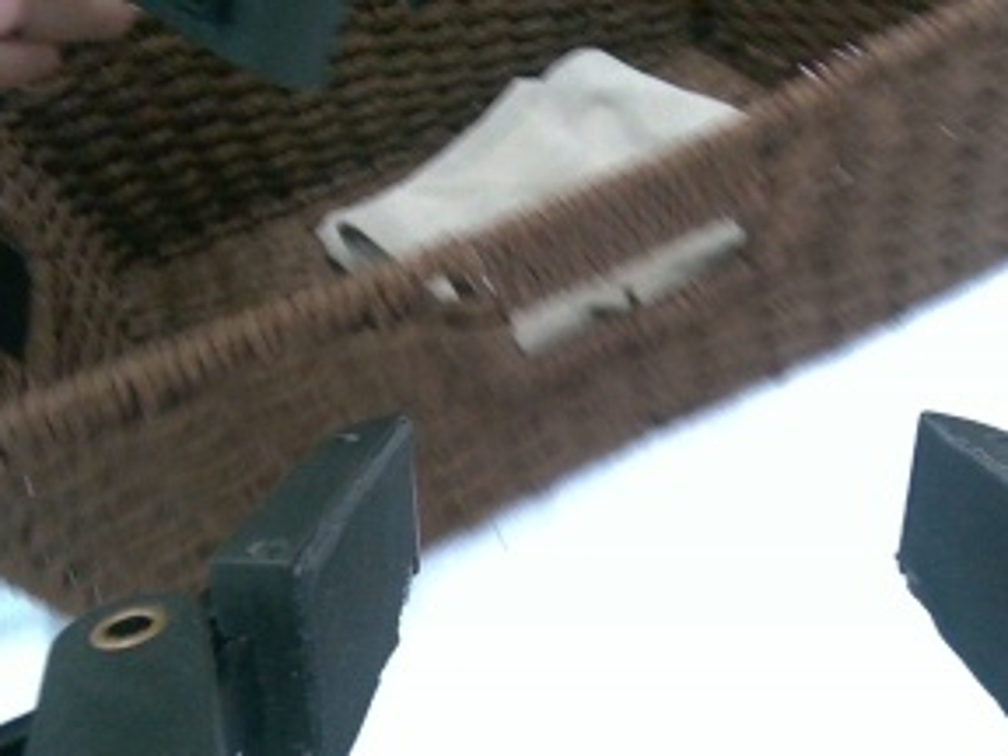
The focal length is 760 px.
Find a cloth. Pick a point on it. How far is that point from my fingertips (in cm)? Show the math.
Where the fingertips would meet: at (650, 463), depth ~ 11.2 cm
Cloth: at (579, 120), depth ~ 39.2 cm
Ahead = object depth - fingertip depth = 39.2 - 11.2 = 28.0 cm
Right of the fingertips ~ -1.4 cm
Down from the fingertips ~ -16.1 cm
Distance = sqrt(ahead**2 + right**2 + down**2) = sqrt(28.0**2 + (-1.4)**2 + (-16.1)**2) = 32.3 cm
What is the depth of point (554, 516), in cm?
26.4
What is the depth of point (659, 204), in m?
0.200
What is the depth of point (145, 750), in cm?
5.2
